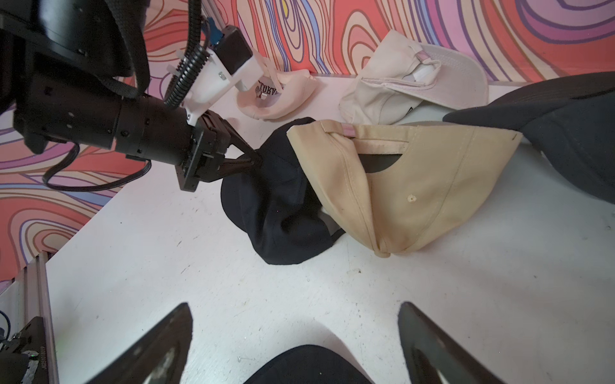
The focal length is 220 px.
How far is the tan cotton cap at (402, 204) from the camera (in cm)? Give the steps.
True size ≈ 14.1 cm
Opposite edges: (402, 253), (404, 126)
Size in the image = sqrt((404 - 402)^2 + (253 - 126)^2) = 127 px
Depth = focal length * true size / size in the image = 220 * 14.1 / 127 = 24.4 cm
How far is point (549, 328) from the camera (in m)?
0.181
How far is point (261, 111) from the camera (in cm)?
46.5
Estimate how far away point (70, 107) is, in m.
0.161
